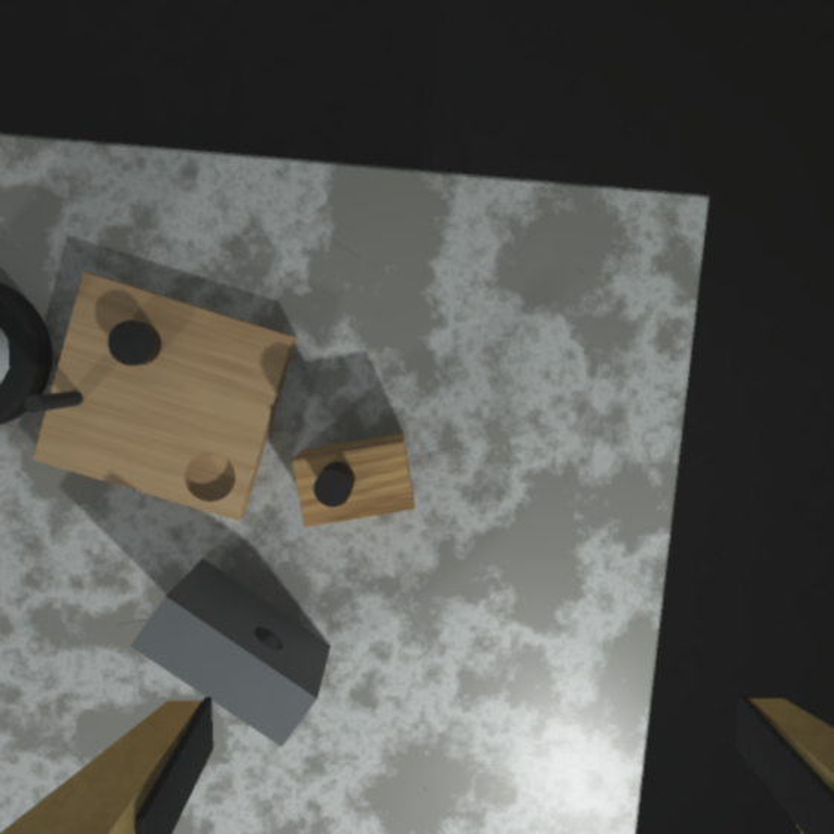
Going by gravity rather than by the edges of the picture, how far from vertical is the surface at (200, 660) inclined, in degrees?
90

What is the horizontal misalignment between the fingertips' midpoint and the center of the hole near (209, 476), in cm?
13

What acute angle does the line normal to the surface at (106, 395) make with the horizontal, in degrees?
90

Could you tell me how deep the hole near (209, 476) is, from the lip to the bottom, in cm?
1

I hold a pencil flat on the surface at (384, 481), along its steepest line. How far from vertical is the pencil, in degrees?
90

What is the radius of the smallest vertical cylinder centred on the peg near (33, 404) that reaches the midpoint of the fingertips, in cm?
21

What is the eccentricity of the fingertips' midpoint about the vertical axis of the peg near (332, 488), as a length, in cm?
5

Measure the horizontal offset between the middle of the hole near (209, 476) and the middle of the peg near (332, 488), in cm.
8

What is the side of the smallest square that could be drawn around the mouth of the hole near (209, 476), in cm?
3

